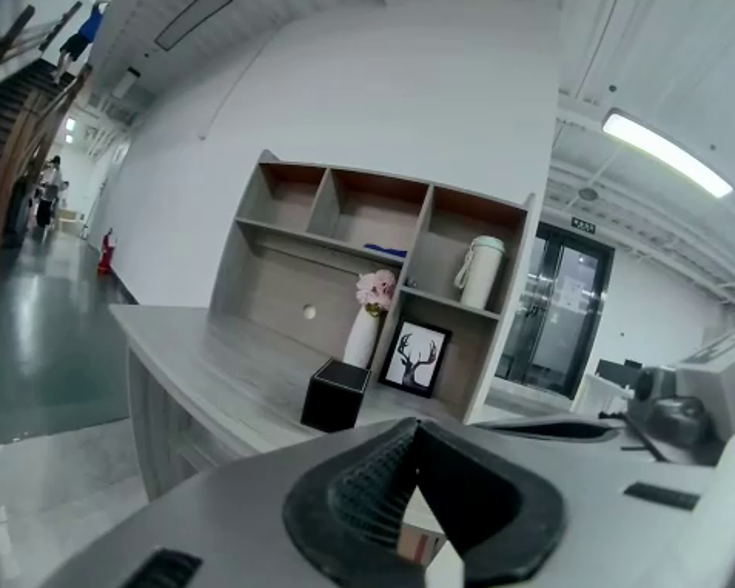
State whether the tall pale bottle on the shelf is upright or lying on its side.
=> Upright
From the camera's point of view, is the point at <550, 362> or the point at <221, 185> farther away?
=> I'd go with the point at <550, 362>.
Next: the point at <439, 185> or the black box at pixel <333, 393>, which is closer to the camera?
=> I'd say the black box at pixel <333, 393>.
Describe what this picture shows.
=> A tilted wide-angle view shows a grey wooden desk with a shelf unit holding a few household items, in a large white-walled indoor space with a corridor on the left and a glass door on the right.
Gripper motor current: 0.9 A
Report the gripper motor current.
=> The gripper motor current is 0.9 A.
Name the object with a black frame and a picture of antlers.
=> It is a framed picture of a deer's head.
